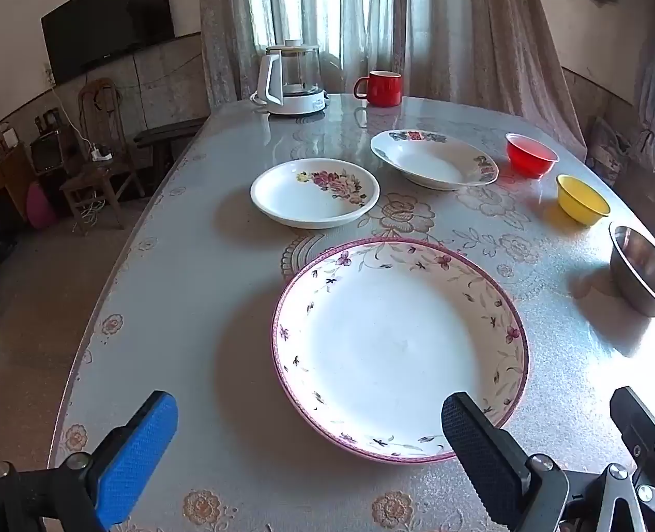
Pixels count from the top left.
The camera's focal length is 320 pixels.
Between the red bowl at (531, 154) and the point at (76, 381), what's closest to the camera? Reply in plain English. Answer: Looking at the red bowl at (531, 154) and the point at (76, 381), the camera sits closer to the point at (76, 381).
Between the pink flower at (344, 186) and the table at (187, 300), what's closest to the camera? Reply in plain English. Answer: Looking at the pink flower at (344, 186) and the table at (187, 300), the camera sits closer to the table.
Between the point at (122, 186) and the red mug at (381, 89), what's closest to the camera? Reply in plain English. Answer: Looking at the point at (122, 186) and the red mug at (381, 89), the camera sits closer to the red mug at (381, 89).
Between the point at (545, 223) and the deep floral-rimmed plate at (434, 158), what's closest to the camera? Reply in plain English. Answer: Looking at the point at (545, 223) and the deep floral-rimmed plate at (434, 158), the camera sits closer to the point at (545, 223).
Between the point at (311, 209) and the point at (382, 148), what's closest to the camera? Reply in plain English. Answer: Looking at the point at (311, 209) and the point at (382, 148), the camera sits closer to the point at (311, 209).
